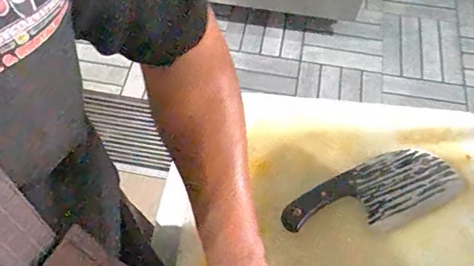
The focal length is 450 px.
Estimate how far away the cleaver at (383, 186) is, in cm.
57.9
